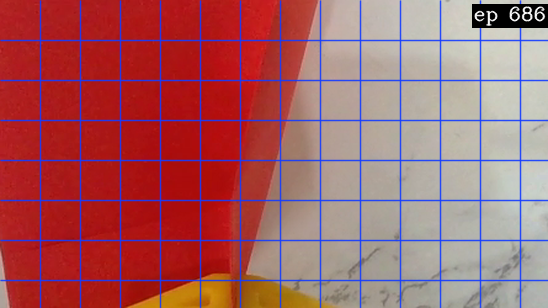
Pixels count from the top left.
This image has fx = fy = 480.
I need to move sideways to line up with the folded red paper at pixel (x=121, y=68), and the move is 27 millimeters to the left.
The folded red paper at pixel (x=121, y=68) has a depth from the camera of 112 millimeters.
